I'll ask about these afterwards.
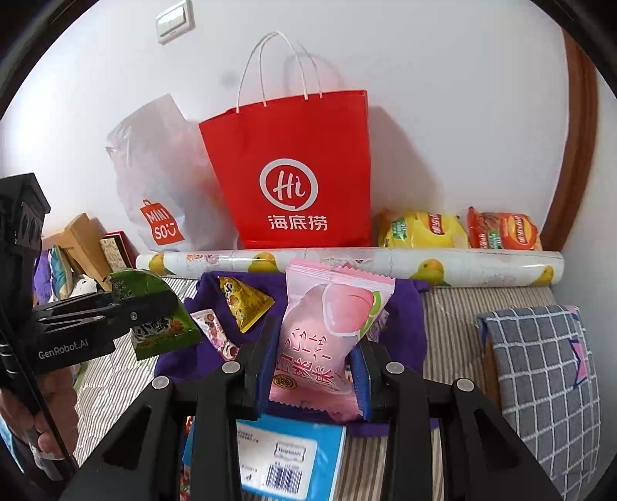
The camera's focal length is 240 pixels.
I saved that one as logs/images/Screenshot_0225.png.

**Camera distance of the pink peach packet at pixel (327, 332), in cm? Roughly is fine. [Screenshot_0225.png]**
around 10 cm

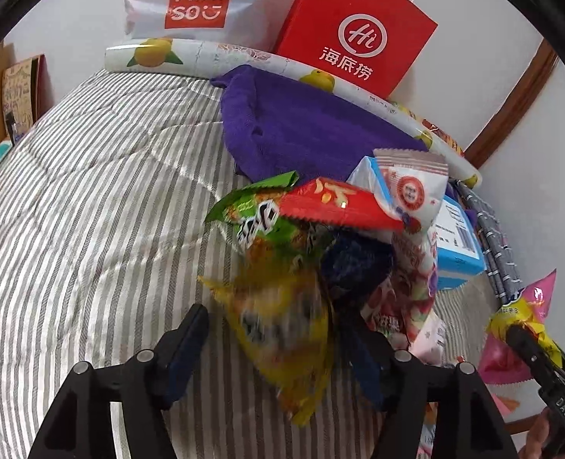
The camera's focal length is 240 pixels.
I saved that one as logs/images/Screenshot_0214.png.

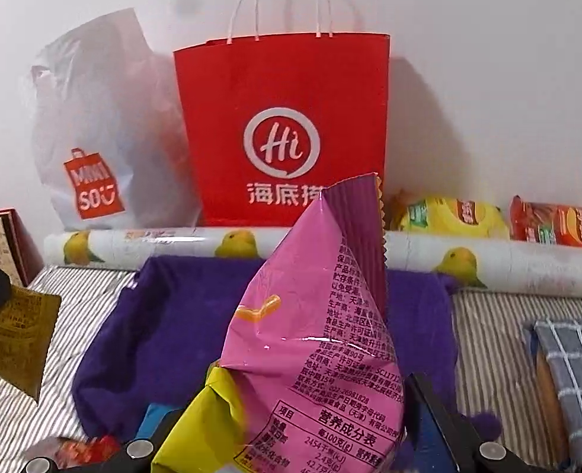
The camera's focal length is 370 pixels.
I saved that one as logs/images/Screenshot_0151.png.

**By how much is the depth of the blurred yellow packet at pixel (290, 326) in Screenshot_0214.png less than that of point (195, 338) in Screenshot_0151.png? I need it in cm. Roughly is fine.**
26 cm

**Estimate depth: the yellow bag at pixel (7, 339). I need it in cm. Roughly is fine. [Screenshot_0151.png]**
around 13 cm

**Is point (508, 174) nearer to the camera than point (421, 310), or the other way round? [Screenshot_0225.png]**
point (421, 310)

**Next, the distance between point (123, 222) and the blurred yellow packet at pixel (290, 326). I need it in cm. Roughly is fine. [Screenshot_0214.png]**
around 12 cm

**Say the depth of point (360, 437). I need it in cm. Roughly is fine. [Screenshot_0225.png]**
around 21 cm

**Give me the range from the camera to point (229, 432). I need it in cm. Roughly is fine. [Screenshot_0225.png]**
around 5 cm

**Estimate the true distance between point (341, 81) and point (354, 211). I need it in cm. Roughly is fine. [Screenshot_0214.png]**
around 32 cm

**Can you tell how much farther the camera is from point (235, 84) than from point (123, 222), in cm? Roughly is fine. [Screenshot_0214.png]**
around 9 cm

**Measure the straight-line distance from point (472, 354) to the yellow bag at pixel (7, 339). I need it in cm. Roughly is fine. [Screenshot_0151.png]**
around 38 cm

